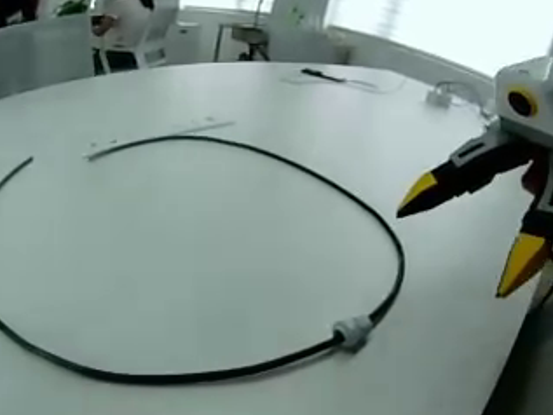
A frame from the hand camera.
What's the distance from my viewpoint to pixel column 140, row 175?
47.1 centimetres
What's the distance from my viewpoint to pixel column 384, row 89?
140.1 centimetres
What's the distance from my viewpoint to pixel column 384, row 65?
264.6 centimetres
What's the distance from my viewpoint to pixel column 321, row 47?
196.5 centimetres
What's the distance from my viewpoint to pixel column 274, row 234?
39.1 centimetres
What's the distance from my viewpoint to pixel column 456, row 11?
215.8 centimetres
